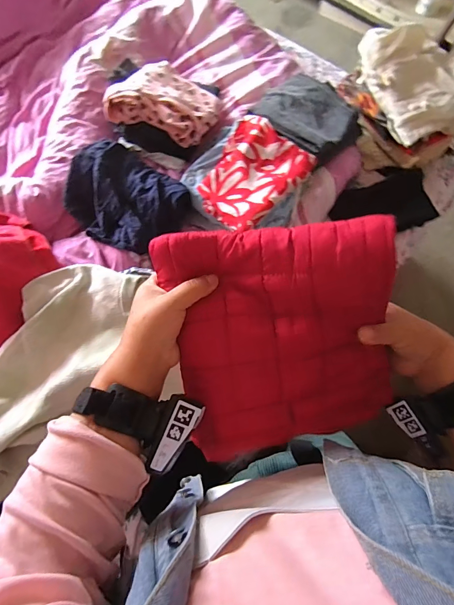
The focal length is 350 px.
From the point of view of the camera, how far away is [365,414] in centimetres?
37.6

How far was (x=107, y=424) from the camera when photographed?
0.928ft

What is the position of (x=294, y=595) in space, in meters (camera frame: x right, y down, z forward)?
(0.038, 0.168, 0.191)

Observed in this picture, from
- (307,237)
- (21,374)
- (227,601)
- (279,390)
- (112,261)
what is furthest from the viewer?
(112,261)

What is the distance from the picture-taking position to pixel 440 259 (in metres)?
1.371

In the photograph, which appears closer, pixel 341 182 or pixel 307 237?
pixel 307 237

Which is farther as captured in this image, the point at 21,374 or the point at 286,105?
the point at 286,105

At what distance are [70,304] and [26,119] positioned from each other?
55.1 centimetres

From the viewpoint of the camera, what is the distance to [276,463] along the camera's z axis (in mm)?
436

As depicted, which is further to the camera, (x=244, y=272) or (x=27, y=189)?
(x=27, y=189)

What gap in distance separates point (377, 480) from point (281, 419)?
110 millimetres

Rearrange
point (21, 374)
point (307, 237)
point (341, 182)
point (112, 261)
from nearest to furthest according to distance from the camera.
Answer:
point (307, 237)
point (21, 374)
point (112, 261)
point (341, 182)

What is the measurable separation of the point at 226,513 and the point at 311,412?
0.146 metres

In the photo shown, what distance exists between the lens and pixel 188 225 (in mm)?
804

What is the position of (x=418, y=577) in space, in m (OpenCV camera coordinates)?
(0.091, 0.131, 0.159)

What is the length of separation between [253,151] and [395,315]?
0.503 meters

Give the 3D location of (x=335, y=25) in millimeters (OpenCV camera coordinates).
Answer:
(544, -1389, 1792)

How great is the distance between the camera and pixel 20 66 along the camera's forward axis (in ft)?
2.992

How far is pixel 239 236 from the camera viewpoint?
32.7 centimetres

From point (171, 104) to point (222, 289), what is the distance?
1.871 ft

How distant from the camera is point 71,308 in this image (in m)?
0.626

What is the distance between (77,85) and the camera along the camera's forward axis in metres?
0.826

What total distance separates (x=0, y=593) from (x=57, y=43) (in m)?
1.180
